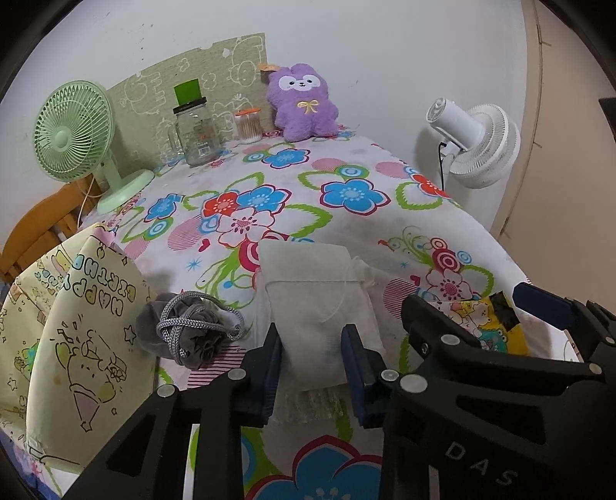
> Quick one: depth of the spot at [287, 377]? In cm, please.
Roughly 10.1 cm.
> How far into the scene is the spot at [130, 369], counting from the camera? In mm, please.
Close to 109 mm.
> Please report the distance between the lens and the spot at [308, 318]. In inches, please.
4.5 in or so.
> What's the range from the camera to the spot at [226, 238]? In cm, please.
That's 23.7 cm.
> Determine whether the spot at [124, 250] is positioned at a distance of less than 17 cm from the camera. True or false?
False
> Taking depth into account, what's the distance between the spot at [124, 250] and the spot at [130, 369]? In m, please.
It's about 0.224 m.
